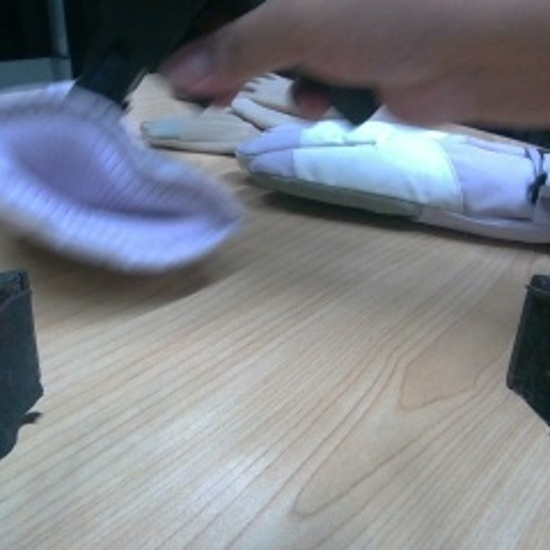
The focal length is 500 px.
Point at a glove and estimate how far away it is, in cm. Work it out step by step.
Pixel: (475, 186)
Endpoints: (468, 232), (483, 141)
Size in the image = √((483 − 468)² + (232 − 141)²) = 92 px
Physical size ≈ 5.2 cm
Depth = focal length × physical size / size in the image = 500 × 5.2 / 92 = 28.3 cm
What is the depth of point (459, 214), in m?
0.27
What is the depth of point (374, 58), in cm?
16.4
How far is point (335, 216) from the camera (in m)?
0.30
